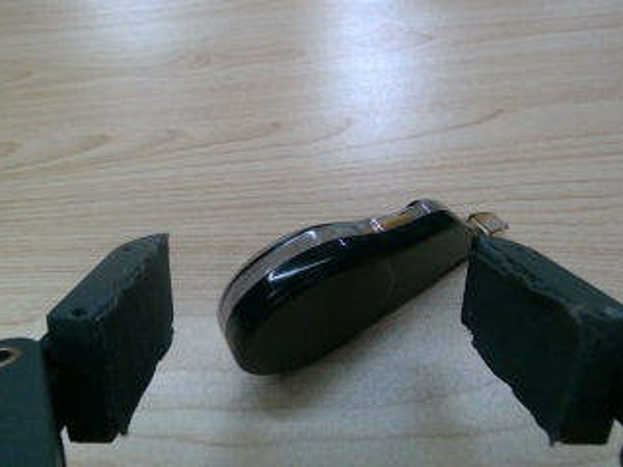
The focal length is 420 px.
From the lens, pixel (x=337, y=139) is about 18.8cm away.
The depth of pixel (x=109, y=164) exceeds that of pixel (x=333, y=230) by 7.6cm.
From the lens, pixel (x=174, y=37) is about 24.8cm away.
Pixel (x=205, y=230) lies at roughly 16.4cm from the camera.
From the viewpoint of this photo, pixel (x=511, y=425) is 12.0cm away.
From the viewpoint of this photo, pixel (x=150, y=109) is 21.0cm away.
